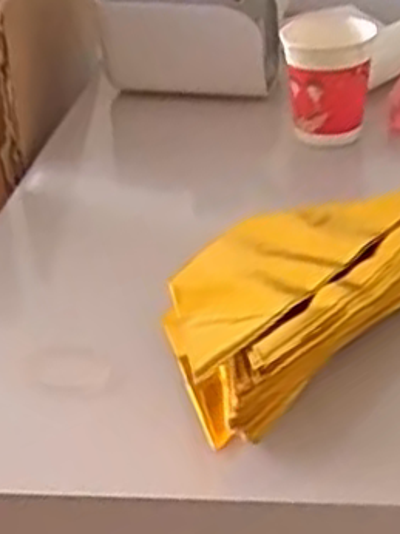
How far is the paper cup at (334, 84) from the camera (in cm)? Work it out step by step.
Edges: (329, 7), (328, 146)
True span ≈ 10.9 cm
Span in pixels = √((329 − 328)² + (146 − 7)²) = 139 px
Focal length ≈ 1000 px
Depth = focal length × true span ÷ span in pixels = 1000 × 10.9 ÷ 139 = 78.4 cm
